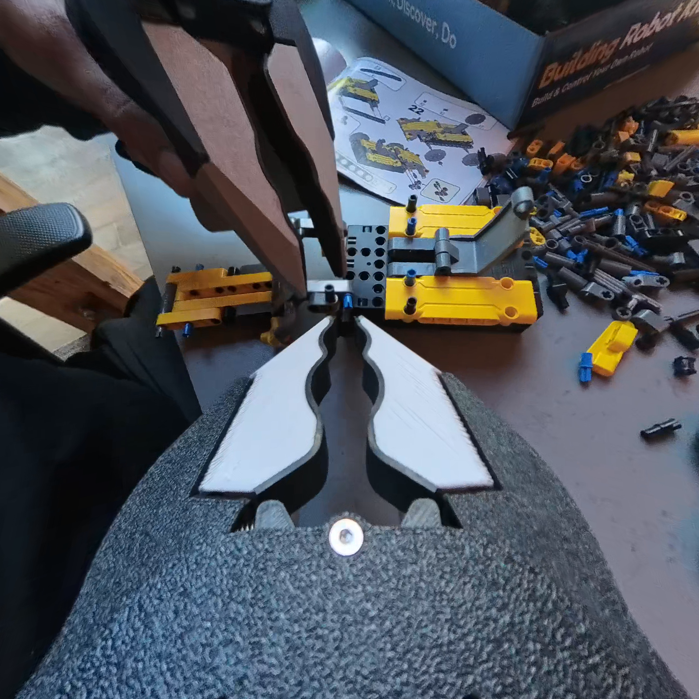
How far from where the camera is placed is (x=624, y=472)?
140mm

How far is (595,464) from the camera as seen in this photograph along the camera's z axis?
142 millimetres

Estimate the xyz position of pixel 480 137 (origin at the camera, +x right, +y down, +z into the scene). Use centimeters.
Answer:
(10.4, -16.9, 23.3)

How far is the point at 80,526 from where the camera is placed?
159 mm

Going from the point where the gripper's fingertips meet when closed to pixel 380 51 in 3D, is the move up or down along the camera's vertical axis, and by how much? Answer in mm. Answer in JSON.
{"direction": "up", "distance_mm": 286}

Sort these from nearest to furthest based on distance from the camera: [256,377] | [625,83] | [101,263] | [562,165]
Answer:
[256,377], [562,165], [625,83], [101,263]

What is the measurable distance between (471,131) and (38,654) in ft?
1.308

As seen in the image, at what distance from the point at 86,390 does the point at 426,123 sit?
0.344 metres

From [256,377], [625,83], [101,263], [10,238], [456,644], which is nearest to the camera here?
[456,644]

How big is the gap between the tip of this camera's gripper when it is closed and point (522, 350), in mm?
101

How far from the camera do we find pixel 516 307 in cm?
14.3

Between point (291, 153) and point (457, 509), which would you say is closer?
point (457, 509)

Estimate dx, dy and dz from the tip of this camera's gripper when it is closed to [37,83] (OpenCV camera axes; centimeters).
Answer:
(-16.3, -12.5, 0.1)

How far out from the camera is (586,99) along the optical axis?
238mm

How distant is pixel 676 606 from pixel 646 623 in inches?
0.57

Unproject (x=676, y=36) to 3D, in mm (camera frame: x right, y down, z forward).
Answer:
(251, -240, 225)

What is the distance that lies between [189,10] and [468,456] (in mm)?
171

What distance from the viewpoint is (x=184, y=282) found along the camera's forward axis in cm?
19.0

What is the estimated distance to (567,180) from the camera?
0.670ft

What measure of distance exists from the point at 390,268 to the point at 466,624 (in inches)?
5.51

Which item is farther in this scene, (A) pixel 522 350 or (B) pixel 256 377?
(A) pixel 522 350

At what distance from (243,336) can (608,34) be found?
31.2 cm

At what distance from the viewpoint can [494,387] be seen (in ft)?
0.528

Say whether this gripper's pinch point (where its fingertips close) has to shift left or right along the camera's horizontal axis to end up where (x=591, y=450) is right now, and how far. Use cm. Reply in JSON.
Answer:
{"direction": "right", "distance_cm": 12.0}

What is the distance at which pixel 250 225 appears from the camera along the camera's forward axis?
12.2 centimetres

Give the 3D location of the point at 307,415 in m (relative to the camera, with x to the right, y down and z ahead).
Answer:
(-0.012, 0.018, 0.081)
